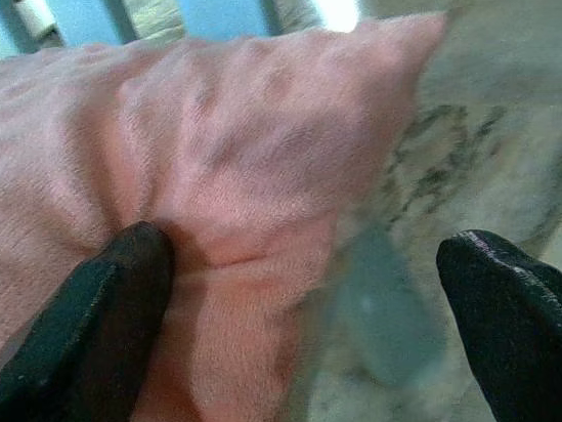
Question: how far is it the spot at pixel (50,65) to the pillow at (200,179)
Answer: 11.1 cm

Question: Which of the two, the spot at pixel (175,116) or the spot at pixel (50,65), is further from the camera?
Answer: the spot at pixel (50,65)

Question: How far does the pillow at (200,179) lie from the point of view of this shot?
Answer: 10.4 cm

Question: Determine whether the spot at pixel (234,234) is located at a distance greater than 20 cm from the camera.
Answer: no

Question: Who's closer to the camera, the spot at pixel (538,333) or the spot at pixel (218,99)?
Answer: the spot at pixel (538,333)

Question: From the camera, how far is the spot at pixel (309,93)?
Answer: 10.9 cm

Question: How far is it from the spot at pixel (234,234) over to the spot at pixel (291,303)?
Answer: 2.2 cm

Question: The spot at pixel (538,333) from the spot at pixel (175,116), distance?
Answer: 9.3 cm

